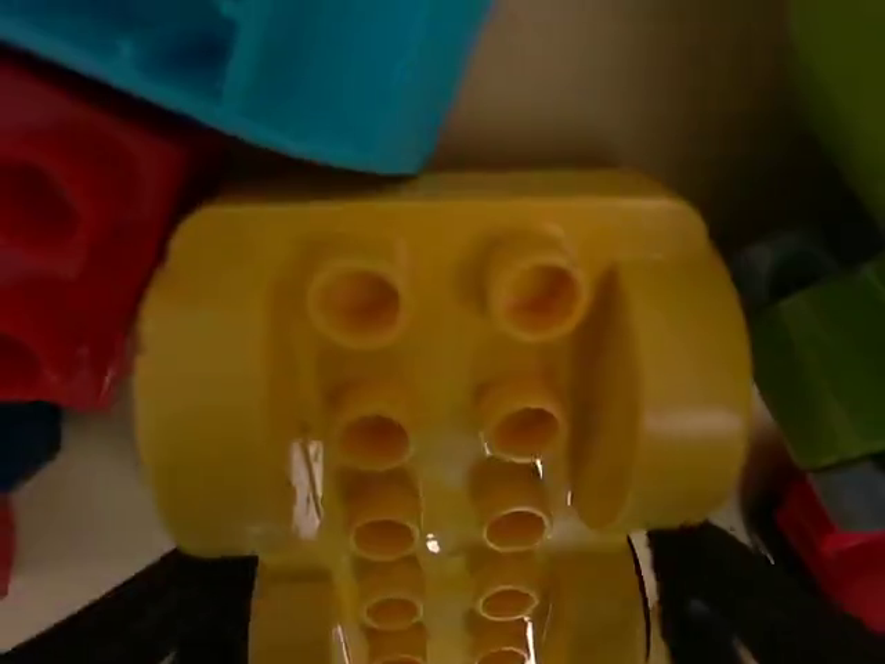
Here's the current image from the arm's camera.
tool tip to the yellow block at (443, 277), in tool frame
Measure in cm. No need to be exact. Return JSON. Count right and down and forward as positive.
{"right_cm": 0, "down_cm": -5, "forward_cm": -2}
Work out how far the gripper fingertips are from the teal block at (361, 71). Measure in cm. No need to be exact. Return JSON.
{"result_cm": 8}
